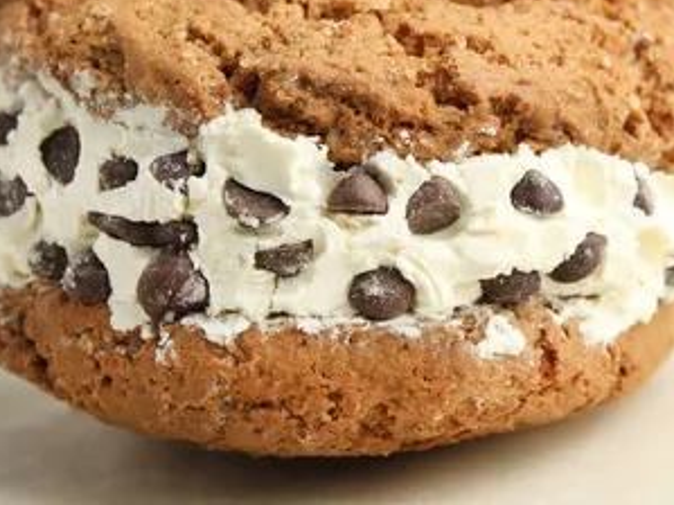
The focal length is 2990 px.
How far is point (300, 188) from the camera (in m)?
0.287
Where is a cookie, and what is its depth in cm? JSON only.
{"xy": [332, 176], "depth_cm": 28.9}
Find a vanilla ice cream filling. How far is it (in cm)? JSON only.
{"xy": [327, 233], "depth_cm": 28.8}
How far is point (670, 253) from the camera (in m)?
0.310
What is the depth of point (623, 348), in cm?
30.6
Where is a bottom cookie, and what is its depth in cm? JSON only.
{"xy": [316, 375], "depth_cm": 28.9}
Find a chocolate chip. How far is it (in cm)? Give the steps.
Location: (145, 231)
Edges: (89, 222), (194, 240)
Size in the image = sqrt((194 - 89)^2 + (240 - 222)^2) = 107 px
Physical size: about 1.0 cm
Distance = focal length * physical size / size in the image = 2990 * 1.0 / 107 = 27.9 cm
